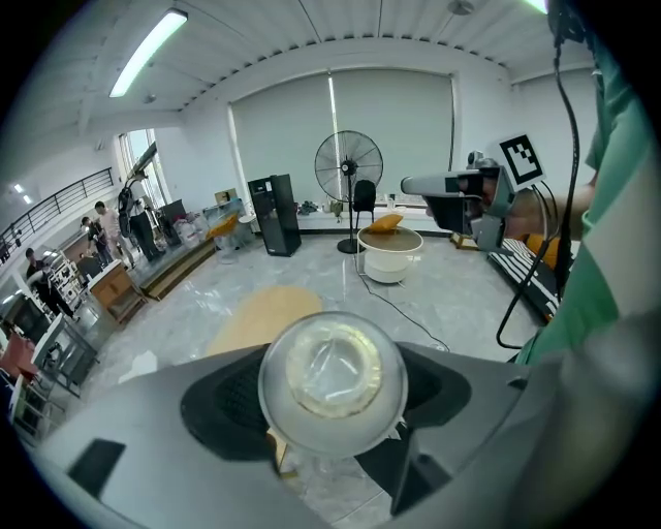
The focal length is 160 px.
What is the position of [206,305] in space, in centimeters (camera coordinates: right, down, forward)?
(-144.8, 48.7, 152.2)

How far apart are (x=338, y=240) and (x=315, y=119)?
1.994 metres

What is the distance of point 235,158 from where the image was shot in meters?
2.316

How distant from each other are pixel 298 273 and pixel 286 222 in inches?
28.51

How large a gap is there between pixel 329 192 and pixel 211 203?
9.128 ft

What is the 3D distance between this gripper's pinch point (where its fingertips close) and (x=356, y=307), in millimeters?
1337

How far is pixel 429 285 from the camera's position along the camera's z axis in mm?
1502

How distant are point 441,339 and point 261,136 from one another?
3.653 metres

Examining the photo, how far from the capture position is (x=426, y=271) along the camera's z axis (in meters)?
1.698

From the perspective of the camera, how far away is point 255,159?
2.386 meters

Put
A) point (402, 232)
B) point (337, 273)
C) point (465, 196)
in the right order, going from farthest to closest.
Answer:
point (337, 273)
point (402, 232)
point (465, 196)

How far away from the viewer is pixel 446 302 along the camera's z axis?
129.3 centimetres

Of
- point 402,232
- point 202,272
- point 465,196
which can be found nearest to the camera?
point 465,196

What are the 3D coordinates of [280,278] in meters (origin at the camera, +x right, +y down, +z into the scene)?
(-0.596, 0.177, 1.835)

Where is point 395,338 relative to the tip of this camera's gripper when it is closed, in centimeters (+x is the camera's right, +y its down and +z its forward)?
(49.3, 52.0, 97.4)

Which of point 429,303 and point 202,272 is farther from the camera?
point 202,272

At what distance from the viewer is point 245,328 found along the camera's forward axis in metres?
0.730

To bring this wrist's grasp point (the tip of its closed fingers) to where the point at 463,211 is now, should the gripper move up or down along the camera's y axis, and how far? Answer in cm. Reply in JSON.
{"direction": "up", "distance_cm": 12.6}

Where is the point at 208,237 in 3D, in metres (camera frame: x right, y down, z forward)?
(-1.817, -0.400, 1.979)

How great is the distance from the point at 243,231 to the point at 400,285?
9.107ft

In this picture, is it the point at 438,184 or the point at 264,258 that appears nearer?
the point at 438,184

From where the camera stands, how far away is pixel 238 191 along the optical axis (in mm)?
2603

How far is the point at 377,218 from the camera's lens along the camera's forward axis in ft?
8.060

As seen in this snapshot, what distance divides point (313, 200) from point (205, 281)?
219.7cm

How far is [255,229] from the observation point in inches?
118.58

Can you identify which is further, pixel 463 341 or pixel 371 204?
pixel 371 204

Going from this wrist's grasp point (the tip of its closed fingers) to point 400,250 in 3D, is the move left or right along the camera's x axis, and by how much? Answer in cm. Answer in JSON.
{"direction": "right", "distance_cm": 58.6}
